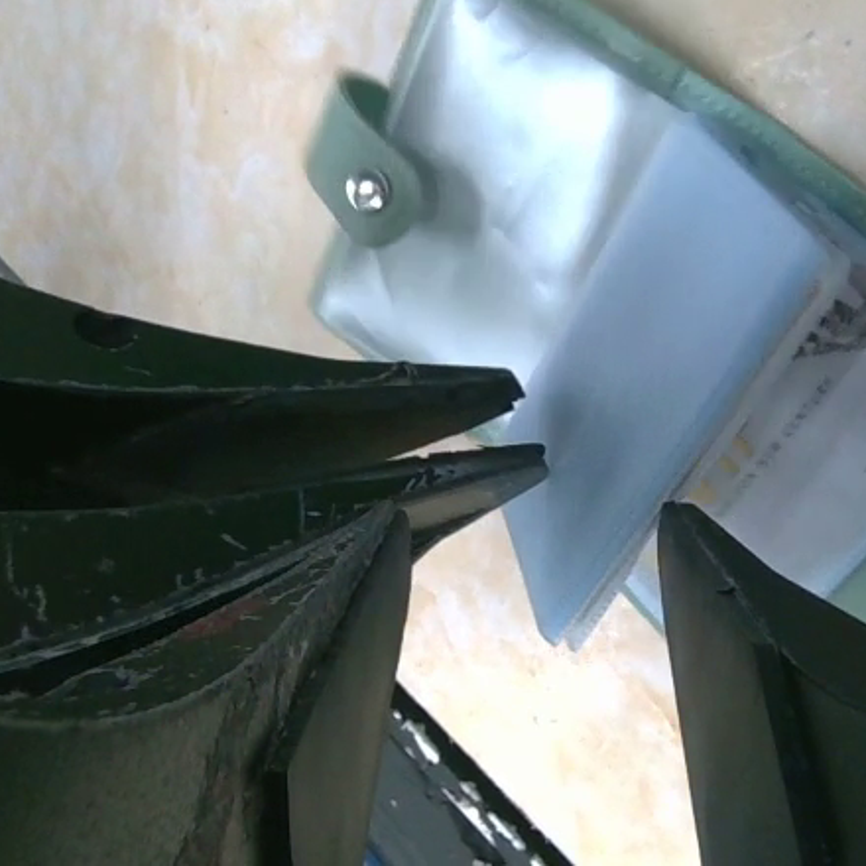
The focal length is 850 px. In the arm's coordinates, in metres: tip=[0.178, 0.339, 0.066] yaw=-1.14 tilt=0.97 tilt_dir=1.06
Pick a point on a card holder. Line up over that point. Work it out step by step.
Card holder: pixel (782, 369)
Where the gripper would land: (597, 497)
Error right in the image ≈ 0.033 m
Error up in the image ≈ 0.026 m
Image right, in the arm's axes = (cos(yaw), sin(yaw)) = (cos(-1.14), sin(-1.14)) = (0.418, -0.909)
Image up, in the arm's axes = (-sin(yaw), cos(yaw)) = (0.909, 0.418)
Move = error right × image right + error up × image up = 0.033 × (0.418, -0.909) + 0.026 × (0.909, 0.418) = (0.037, -0.019) m
Goal = tip + move = (0.178, 0.339) + (0.037, -0.019) = (0.215, 0.320) m
Distance to move = √(0.037² + (-0.019)²) = 0.042 m
Lined up already (within 0.02 m)? 0.042 ≥ 0.02, so no
